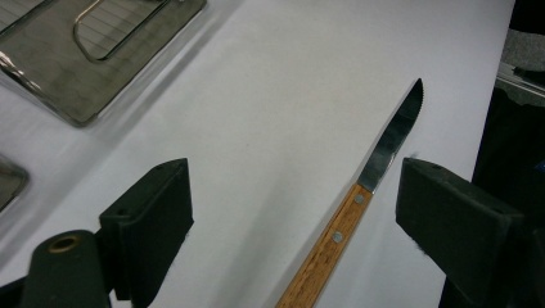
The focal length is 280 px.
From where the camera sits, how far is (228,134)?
0.627ft

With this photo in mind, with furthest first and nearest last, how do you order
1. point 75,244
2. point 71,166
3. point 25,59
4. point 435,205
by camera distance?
point 71,166 → point 25,59 → point 435,205 → point 75,244

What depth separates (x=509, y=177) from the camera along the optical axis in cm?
23.3

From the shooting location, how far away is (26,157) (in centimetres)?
17.7

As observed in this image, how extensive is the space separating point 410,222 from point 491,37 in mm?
243

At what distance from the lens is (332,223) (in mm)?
161

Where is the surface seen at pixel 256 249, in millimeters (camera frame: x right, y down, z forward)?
(-9, 56, 162)

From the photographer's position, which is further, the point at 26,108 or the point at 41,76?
the point at 26,108

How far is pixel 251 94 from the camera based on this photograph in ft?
0.673

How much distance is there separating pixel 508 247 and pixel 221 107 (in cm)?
17.3

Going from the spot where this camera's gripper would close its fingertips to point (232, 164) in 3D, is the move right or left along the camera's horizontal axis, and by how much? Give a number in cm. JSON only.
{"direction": "left", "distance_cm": 3.6}

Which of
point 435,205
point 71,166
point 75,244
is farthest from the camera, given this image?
point 71,166

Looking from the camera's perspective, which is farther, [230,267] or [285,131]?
[285,131]

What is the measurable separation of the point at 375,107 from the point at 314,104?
46 mm

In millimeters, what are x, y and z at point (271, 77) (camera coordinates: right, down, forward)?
(0, -58, 212)

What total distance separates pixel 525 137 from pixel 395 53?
6.28 inches

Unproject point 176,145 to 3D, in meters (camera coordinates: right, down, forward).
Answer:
(-0.064, -0.006, 0.185)

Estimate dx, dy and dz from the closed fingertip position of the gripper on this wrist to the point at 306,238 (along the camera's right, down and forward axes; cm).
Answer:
(1.1, 4.3, 5.3)

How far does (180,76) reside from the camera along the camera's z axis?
208mm

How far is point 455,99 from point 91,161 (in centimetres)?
26.4

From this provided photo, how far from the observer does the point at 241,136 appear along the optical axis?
7.52 inches

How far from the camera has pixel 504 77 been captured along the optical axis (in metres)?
0.983

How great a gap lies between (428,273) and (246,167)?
0.415 ft

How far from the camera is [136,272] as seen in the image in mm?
66

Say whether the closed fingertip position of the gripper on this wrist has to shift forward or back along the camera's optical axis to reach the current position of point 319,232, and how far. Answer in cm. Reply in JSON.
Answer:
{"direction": "forward", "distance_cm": 5.4}

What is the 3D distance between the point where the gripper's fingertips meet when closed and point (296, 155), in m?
0.074
